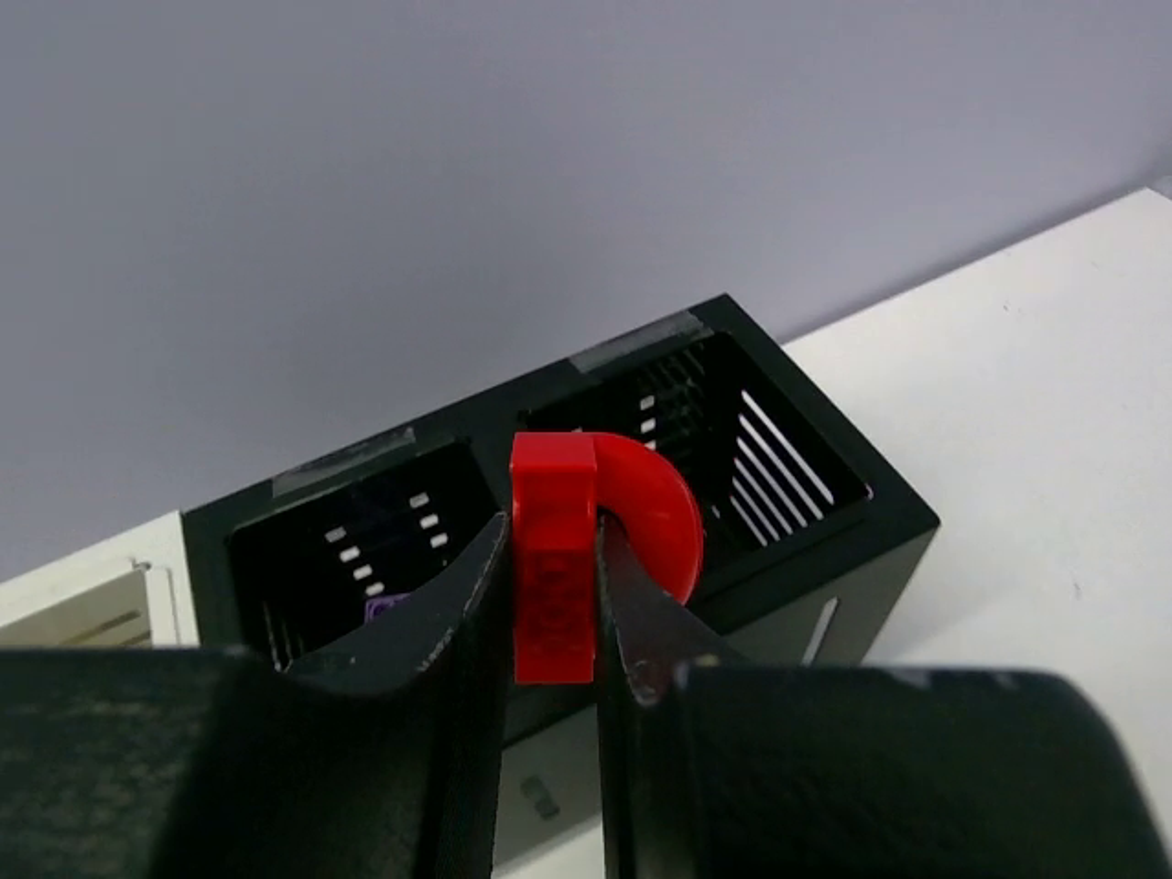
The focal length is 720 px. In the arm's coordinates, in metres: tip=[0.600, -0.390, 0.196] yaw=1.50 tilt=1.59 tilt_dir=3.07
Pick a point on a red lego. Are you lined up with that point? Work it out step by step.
Red lego: pixel (555, 550)
Going straight down, the gripper lands at: (555, 529)
Gap right in the picture ~ 0.003 m
Gap up in the picture ~ -0.015 m
Picture right, in the arm's axes = (cos(yaw), sin(yaw)) = (cos(1.50), sin(1.50)) = (0.071, 0.997)
Picture up, in the arm's axes = (-sin(yaw), cos(yaw)) = (-0.997, 0.071)
Move = gap right * picture right + gap up * picture up = 0.003 * (0.071, 0.997) + (-0.015) * (-0.997, 0.071) = (0.015, 0.002) m
Goal = tip + move = (0.600, -0.390) + (0.015, 0.002) = (0.615, -0.388) m
Distance to move = sqrt(0.015**2 + 0.002**2) = 0.015 m
Lined up (within 0.02 m)? 0.015 < 0.02, so yes
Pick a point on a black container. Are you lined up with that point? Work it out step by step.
Black container: pixel (861, 522)
Going straight down, the gripper lands at: (555, 529)
Gap right in the picture ~ 0.076 m
Gap up in the picture ~ 0.023 m
Picture right, in the arm's axes = (cos(yaw), sin(yaw)) = (cos(1.50), sin(1.50)) = (0.071, 0.997)
Picture up, in the arm's axes = (-sin(yaw), cos(yaw)) = (-0.997, 0.071)
Move = gap right * picture right + gap up * picture up = 0.076 * (0.071, 0.997) + 0.023 * (-0.997, 0.071) = (-0.018, 0.077) m
Goal = tip + move = (0.600, -0.390) + (-0.018, 0.077) = (0.582, -0.313) m
Distance to move = sqrt((-0.018)**2 + 0.077**2) = 0.079 m
Lined up (within 0.02 m)? 0.079 >= 0.02, so no
